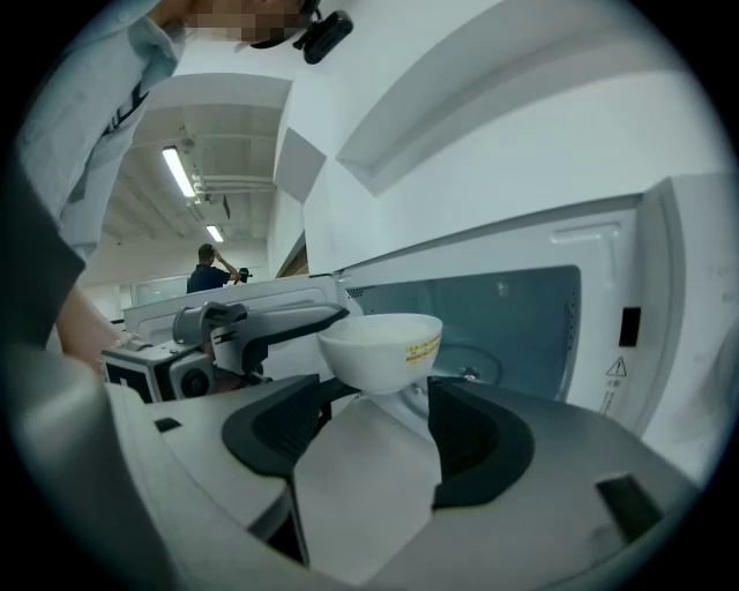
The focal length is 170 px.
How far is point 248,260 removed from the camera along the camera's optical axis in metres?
4.083

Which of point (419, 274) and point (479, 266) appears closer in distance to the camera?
point (479, 266)

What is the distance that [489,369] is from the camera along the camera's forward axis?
0.813 feet

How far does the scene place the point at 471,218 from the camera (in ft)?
1.146

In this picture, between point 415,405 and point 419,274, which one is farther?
point 415,405

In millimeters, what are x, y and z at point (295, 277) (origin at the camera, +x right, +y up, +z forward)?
(-114, 22, 247)

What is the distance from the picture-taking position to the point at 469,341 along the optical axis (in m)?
0.360

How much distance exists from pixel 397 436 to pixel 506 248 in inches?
10.51

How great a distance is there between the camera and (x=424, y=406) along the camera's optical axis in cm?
20.4

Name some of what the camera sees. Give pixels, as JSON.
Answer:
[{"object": "bowl", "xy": [380, 344]}, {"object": "person", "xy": [210, 274]}]

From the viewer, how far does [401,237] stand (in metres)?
0.540

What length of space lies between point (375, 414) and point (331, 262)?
459mm

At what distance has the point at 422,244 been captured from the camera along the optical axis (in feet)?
0.474

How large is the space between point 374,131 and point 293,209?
109.6 centimetres

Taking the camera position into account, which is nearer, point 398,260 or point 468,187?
point 398,260

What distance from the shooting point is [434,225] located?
435 mm

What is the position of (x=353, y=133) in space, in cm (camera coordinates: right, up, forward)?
(-5.4, 48.9, 42.5)

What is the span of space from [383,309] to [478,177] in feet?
1.196
